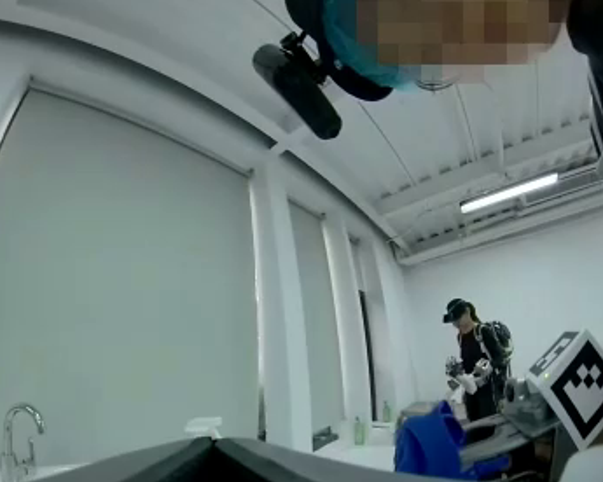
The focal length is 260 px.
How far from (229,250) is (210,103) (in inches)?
42.01

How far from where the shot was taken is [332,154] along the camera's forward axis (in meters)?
2.657

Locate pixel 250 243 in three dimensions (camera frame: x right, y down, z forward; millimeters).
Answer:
(-350, 12, 1860)

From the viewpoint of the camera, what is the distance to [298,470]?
65mm

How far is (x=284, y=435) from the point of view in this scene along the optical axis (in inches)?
50.18

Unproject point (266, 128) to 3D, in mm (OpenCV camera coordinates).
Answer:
(-225, -844, 1986)

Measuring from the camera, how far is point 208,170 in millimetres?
1779

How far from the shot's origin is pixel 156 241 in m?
1.200

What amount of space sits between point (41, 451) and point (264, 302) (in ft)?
4.761

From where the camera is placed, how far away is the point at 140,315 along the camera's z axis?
3.209 feet

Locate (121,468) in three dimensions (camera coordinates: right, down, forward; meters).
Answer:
(-0.053, 0.071, 0.048)

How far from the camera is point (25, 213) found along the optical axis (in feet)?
2.310

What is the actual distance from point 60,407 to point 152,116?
1.690m

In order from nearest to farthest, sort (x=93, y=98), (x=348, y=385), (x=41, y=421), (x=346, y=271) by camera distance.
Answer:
(x=41, y=421), (x=93, y=98), (x=348, y=385), (x=346, y=271)

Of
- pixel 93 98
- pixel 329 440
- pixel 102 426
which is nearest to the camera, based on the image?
pixel 102 426

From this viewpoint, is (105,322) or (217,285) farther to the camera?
(217,285)

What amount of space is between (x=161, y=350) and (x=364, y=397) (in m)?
1.953

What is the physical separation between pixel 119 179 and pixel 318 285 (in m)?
1.867

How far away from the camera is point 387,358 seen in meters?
2.976

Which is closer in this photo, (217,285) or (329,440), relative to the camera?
(217,285)

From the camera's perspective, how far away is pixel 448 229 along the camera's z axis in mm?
4264

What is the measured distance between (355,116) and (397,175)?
1.071 meters

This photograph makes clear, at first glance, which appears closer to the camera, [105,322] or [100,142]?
[105,322]
